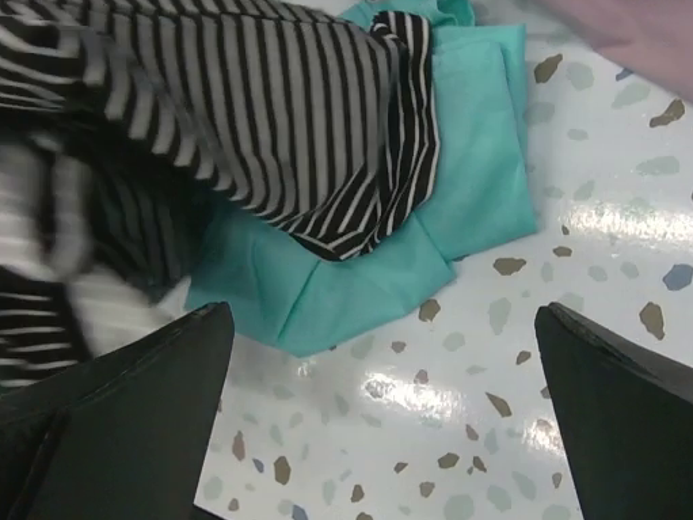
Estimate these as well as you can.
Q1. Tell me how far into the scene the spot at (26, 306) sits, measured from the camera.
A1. 8.6 inches

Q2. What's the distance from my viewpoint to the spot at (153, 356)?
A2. 4.2 inches

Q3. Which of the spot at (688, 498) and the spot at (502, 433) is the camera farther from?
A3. The spot at (502, 433)

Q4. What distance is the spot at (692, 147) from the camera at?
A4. 10.5 inches

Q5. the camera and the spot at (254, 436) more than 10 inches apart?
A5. Yes

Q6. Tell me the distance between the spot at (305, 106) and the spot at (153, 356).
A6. 6.6 inches

